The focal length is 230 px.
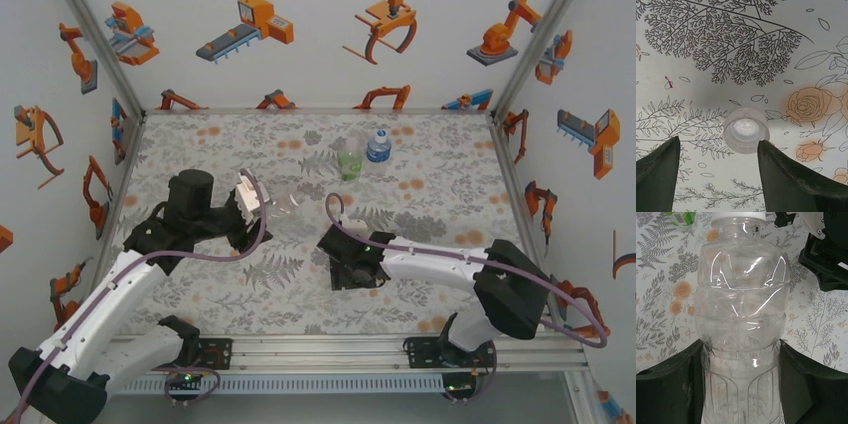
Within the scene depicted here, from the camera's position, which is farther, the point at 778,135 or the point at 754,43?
the point at 778,135

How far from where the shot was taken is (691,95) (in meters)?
0.15

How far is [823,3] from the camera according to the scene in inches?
4.99

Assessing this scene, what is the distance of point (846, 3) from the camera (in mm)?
126

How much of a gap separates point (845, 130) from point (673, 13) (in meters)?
0.14

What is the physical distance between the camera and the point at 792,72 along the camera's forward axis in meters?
0.14

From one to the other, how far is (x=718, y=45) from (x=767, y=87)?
0.04 meters

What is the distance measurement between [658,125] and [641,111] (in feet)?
0.05

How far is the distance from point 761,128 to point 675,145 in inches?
2.50

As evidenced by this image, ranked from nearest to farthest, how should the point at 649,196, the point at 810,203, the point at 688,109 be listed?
the point at 810,203, the point at 649,196, the point at 688,109

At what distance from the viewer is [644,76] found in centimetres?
14.9

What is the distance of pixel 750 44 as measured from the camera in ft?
0.45

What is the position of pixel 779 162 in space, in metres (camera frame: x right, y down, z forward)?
(0.016, 0.025, 0.102)

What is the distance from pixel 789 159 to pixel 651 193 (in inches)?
2.45

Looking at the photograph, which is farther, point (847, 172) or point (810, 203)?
point (847, 172)

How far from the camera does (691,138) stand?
172mm

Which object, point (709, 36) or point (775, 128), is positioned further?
point (775, 128)

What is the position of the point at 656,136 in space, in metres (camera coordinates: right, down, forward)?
(-0.066, 0.023, 0.172)

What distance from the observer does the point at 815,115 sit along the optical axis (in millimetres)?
159

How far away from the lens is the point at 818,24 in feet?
0.43

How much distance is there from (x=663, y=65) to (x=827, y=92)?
0.350 feet

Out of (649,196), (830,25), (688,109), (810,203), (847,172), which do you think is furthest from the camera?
(847,172)

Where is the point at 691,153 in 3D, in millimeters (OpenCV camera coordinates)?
(-40, 38, 179)
